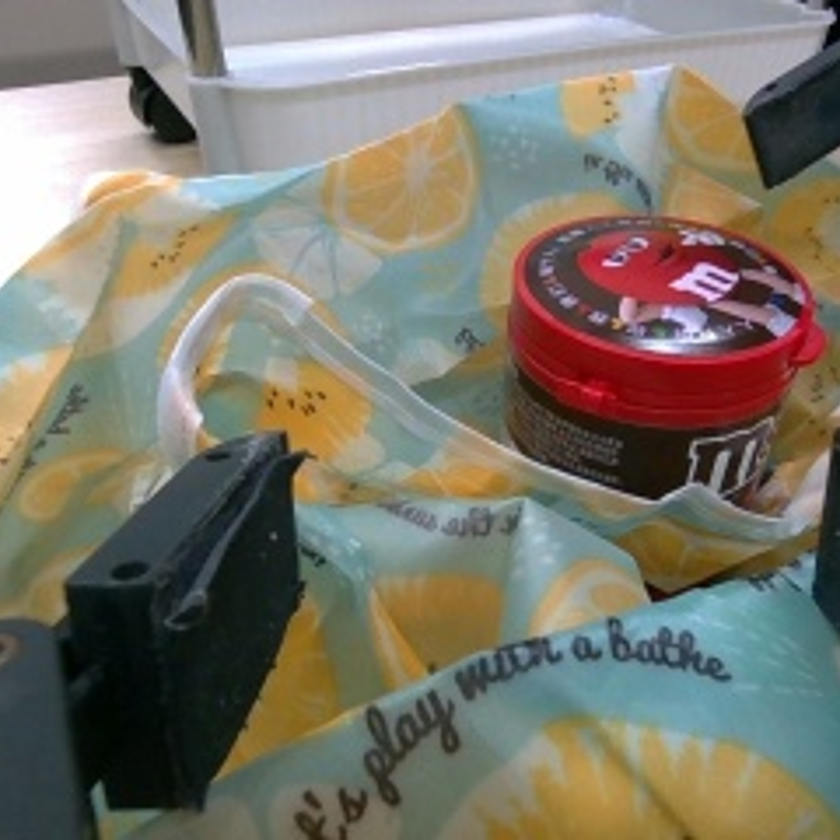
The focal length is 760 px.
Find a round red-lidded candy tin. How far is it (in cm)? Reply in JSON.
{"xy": [666, 334], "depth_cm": 14.6}
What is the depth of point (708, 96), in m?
0.21
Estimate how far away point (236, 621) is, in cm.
7.5
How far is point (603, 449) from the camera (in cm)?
15.0
